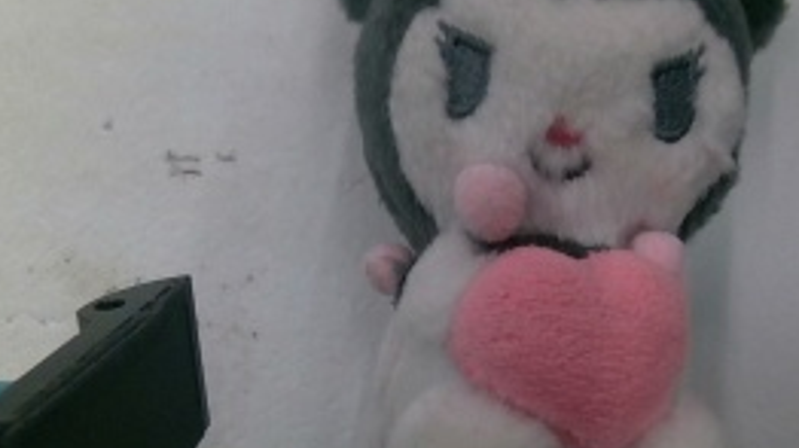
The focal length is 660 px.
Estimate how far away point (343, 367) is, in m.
0.131
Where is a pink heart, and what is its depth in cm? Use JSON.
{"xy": [571, 327], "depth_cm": 7.6}
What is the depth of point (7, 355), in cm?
13.6
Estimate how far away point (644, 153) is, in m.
0.087
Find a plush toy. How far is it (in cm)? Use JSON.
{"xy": [565, 19], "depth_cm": 8.4}
